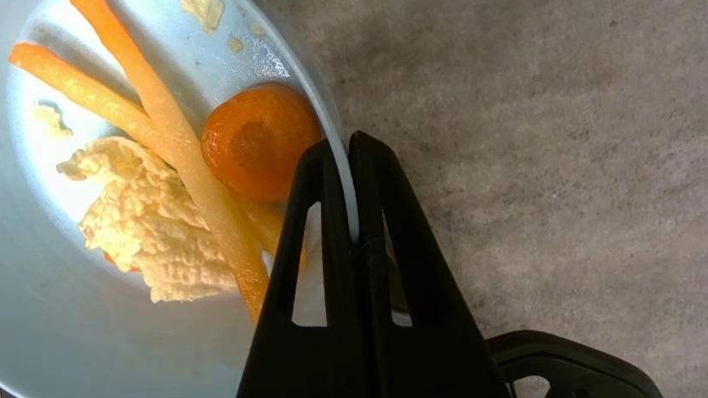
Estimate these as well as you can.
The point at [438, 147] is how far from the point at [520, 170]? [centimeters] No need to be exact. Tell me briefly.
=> 11 cm or so.
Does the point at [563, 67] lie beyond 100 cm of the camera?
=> No.
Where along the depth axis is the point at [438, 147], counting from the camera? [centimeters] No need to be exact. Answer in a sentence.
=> It's about 71 cm away.
